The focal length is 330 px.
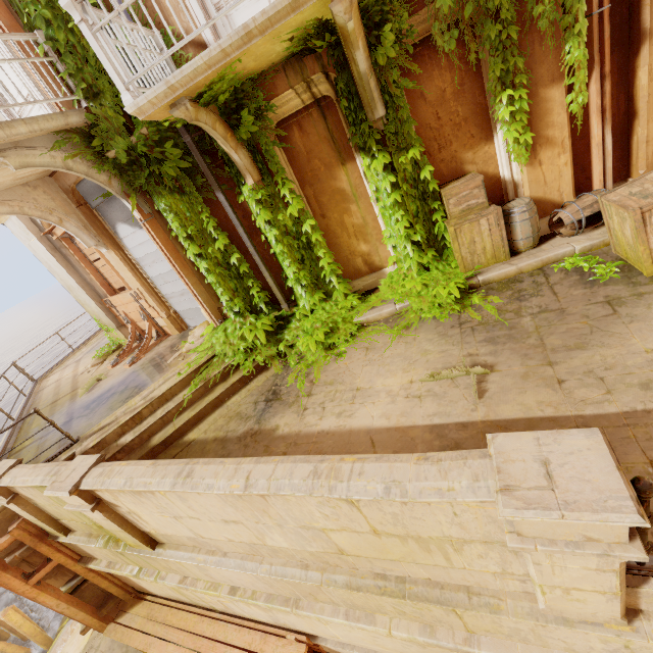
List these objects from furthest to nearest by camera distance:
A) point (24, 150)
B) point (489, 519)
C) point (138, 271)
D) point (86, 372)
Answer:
point (86, 372) → point (138, 271) → point (24, 150) → point (489, 519)

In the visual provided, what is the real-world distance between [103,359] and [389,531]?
35.7 ft

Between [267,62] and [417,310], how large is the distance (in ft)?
14.6

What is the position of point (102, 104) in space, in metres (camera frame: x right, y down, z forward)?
(-3.80, -3.77, 5.55)

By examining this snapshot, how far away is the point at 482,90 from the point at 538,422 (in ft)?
16.9

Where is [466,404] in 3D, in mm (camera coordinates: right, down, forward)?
(1681, 935, 3912)

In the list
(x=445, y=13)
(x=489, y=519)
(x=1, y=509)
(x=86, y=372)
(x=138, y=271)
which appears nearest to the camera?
(x=489, y=519)

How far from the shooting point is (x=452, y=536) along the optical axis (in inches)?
93.7

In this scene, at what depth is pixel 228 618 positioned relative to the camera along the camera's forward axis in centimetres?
571

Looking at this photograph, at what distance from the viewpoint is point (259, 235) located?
6.91 meters

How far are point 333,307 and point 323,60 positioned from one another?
4.13m

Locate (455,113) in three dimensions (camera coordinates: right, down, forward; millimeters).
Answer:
(2153, -3548, 5445)

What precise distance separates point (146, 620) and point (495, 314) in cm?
864

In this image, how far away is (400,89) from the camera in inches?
203

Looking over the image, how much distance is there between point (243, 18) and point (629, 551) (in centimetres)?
736

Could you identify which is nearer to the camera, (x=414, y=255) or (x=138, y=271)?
(x=414, y=255)

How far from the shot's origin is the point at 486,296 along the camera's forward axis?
17.9 ft

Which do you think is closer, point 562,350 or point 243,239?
point 562,350

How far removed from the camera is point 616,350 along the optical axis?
3.64 metres

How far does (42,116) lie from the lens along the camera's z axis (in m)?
5.00

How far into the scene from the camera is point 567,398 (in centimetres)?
344

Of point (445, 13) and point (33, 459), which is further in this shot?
point (33, 459)

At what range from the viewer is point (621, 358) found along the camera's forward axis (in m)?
3.54
